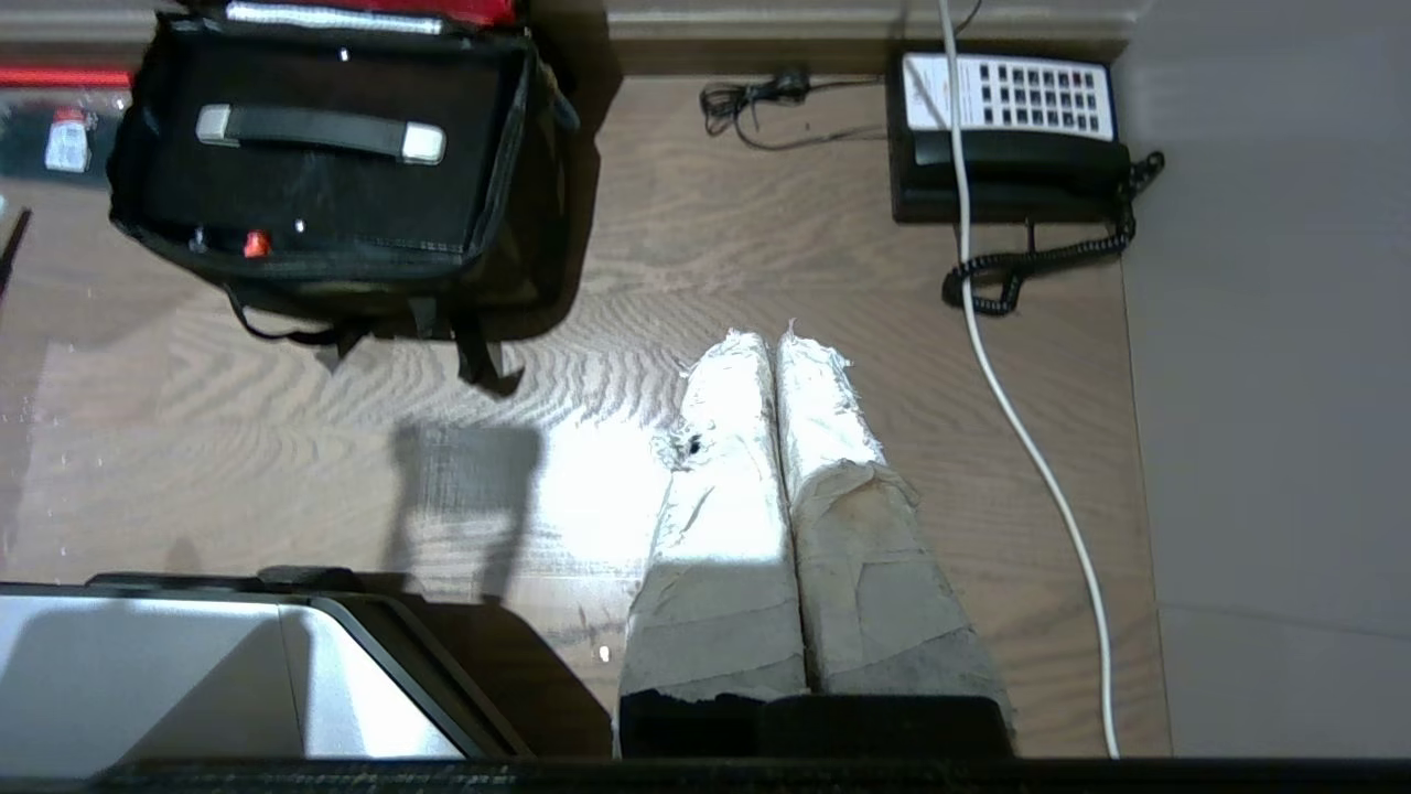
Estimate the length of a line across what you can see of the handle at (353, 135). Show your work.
True size ≈ 20.1 cm
Opposite edges: (197, 120), (444, 144)
Size in the image = √((444 − 197)² + (144 − 120)²) = 248 px
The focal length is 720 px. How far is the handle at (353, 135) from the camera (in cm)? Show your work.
Depth = focal length × true size ÷ size in the image = 720 × 20.1 ÷ 248 = 58.4 cm
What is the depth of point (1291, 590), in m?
0.486
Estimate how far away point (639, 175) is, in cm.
71.9
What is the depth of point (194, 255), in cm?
54.4
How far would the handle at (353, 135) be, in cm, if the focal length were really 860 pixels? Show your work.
Depth = focal length × true size ÷ size in the image = 860 × 20.1 ÷ 248 = 69.7 cm
